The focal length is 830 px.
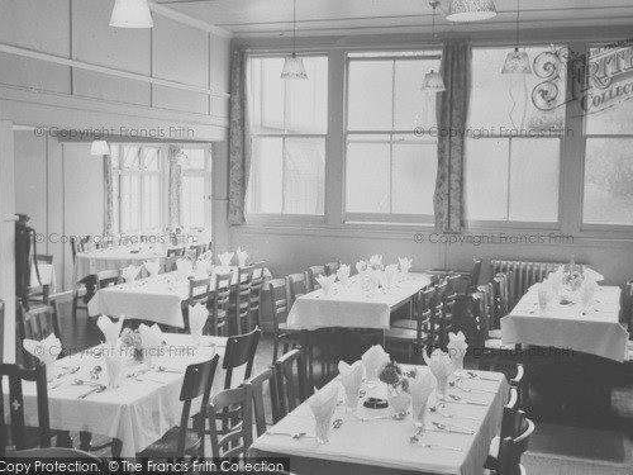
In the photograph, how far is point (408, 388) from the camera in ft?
14.4

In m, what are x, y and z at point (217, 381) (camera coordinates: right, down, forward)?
(-0.68, 0.99, 5.72)

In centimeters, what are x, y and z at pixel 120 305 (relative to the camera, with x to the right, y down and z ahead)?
(-206, 72, 881)

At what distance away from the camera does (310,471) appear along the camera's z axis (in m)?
3.87

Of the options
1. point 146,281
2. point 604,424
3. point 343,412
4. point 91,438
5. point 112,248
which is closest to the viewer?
point 343,412

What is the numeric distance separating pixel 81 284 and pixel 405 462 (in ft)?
34.9

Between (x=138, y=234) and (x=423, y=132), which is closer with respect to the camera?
(x=423, y=132)

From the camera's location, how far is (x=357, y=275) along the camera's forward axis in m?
10.5

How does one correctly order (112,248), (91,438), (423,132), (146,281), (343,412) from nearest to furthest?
(343,412)
(91,438)
(146,281)
(423,132)
(112,248)

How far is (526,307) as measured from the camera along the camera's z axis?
8073mm

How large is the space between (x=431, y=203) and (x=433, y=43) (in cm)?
210

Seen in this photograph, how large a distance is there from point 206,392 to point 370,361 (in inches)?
38.8

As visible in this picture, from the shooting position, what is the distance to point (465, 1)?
584cm

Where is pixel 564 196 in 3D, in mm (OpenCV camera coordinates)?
(3133, -513, 10514)

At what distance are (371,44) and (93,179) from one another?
5808 millimetres

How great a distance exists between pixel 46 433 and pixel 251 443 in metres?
1.24

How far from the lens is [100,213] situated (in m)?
14.5

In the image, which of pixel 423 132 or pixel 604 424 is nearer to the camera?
pixel 604 424

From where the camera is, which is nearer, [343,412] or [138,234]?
[343,412]

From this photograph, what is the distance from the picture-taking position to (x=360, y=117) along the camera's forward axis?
11.4m

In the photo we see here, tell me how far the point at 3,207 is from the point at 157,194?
9.99m

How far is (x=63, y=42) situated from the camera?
26.2 feet

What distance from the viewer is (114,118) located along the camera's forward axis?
884 centimetres
